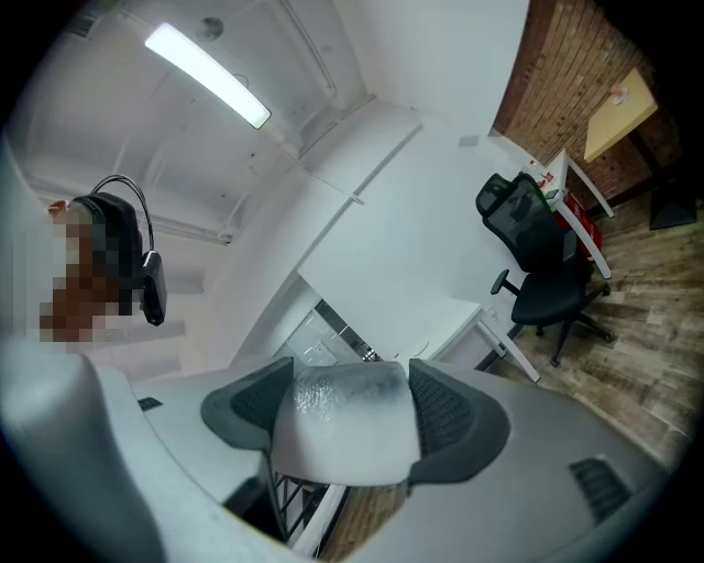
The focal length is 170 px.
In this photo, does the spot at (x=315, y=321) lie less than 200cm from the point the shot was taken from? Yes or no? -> no
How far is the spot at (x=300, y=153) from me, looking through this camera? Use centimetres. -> 196.5cm
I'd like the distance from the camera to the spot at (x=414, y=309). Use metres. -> 1.544m
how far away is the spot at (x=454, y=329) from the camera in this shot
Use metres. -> 0.900m
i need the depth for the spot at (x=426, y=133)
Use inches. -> 60.2in
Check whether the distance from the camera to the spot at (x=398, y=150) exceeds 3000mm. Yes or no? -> no
